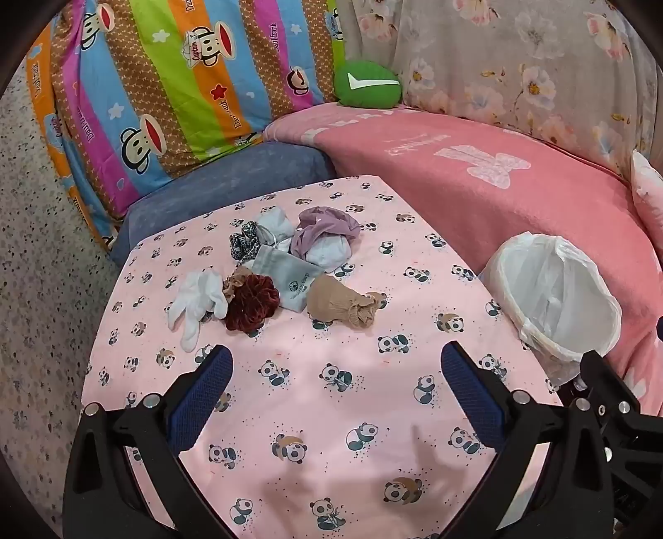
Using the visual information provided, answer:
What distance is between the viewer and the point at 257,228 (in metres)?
0.37

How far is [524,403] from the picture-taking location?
0.193ft

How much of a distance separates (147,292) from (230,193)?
0.40m

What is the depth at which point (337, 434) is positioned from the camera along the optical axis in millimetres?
208

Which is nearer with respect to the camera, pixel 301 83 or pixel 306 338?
pixel 306 338

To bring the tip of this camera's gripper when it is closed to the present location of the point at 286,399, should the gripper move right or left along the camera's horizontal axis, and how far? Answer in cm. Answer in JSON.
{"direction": "left", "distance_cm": 5.2}

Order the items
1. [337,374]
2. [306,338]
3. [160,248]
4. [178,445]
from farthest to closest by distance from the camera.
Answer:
[160,248]
[306,338]
[337,374]
[178,445]

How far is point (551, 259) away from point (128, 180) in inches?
49.00

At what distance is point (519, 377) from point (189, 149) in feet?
3.74

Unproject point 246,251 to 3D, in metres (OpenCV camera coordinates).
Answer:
(-0.142, -0.032, 0.383)

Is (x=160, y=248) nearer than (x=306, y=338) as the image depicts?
No

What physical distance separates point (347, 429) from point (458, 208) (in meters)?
0.48

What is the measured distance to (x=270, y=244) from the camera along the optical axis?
15.05 inches

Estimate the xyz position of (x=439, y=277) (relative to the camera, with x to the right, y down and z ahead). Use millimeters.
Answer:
(140, 7, 334)

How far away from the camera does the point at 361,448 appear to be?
195 mm

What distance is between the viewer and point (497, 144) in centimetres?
62.7

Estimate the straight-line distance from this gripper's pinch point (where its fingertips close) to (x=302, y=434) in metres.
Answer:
0.15

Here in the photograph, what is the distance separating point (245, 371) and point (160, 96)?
952 mm

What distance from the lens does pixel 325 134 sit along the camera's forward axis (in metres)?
0.78

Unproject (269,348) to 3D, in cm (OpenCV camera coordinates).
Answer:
(-8.0, 9.0, 28.5)

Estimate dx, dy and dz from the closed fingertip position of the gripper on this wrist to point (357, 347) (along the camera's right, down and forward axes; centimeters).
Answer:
(2.2, 5.0, 14.6)

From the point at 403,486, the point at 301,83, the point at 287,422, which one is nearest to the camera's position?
the point at 403,486

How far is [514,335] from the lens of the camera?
0.25 metres

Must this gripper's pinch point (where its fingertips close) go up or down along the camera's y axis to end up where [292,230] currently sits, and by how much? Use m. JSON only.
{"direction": "up", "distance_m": 0.099}

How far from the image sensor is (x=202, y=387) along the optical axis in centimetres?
8.2

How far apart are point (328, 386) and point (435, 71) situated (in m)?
1.26

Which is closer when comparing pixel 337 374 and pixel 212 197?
pixel 337 374
